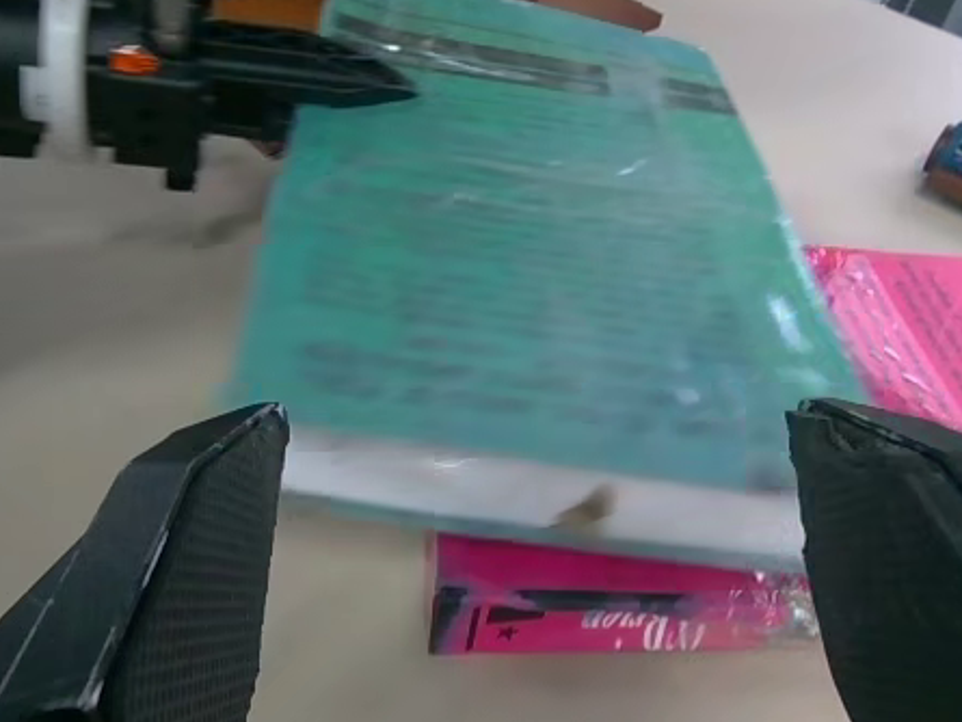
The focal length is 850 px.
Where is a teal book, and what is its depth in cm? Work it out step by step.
Pixel: (539, 310)
Opposite edges: (269, 216), (842, 351)
Apparent size = √((842 − 269)² + (351 − 216)²) = 589 px
Actual size ≈ 15.4 cm
Depth = focal length × actual size / apparent size = 850 × 15.4 / 589 = 22.2 cm
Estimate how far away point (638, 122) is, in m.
0.291
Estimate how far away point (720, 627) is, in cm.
20.0
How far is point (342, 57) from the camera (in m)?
0.269
